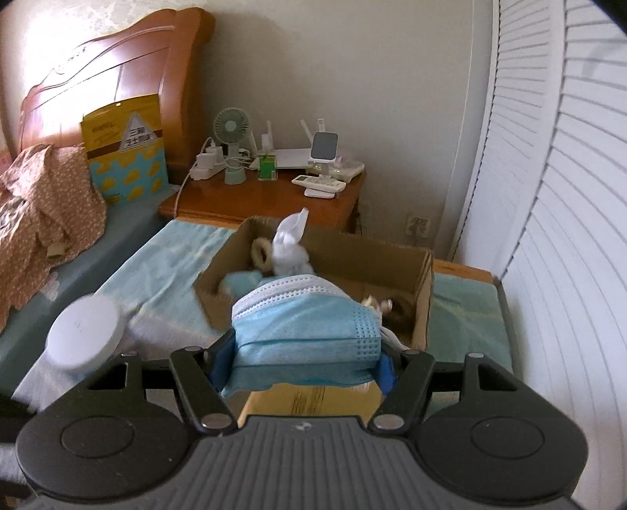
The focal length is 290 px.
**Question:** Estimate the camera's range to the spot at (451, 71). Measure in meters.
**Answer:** I'd say 0.606 m.

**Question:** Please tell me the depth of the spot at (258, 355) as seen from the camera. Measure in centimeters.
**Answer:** I'd say 10.5 cm.

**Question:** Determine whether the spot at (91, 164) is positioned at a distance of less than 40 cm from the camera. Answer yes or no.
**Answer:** no

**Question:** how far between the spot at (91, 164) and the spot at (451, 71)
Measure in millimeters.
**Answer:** About 1061 mm apart.

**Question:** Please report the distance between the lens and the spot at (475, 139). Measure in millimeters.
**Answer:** It's roughly 681 mm from the lens.

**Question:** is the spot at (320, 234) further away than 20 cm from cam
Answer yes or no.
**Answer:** yes

